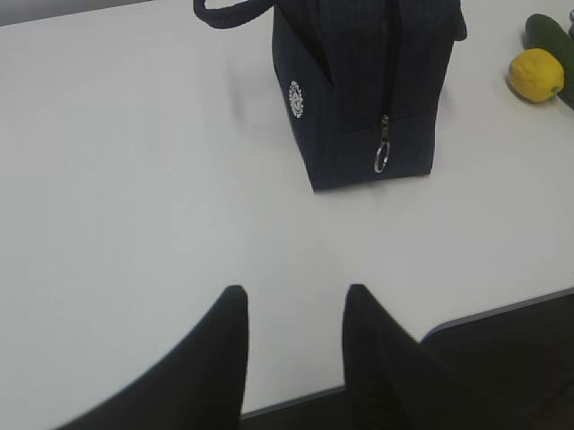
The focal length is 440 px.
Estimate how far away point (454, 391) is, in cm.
7.2
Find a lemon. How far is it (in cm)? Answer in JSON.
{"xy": [536, 73], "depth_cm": 45.8}
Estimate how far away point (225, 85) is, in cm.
51.6
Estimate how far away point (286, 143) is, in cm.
45.9
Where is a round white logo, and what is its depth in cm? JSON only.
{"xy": [296, 94], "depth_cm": 40.3}
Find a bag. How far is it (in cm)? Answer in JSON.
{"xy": [361, 64], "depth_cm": 31.3}
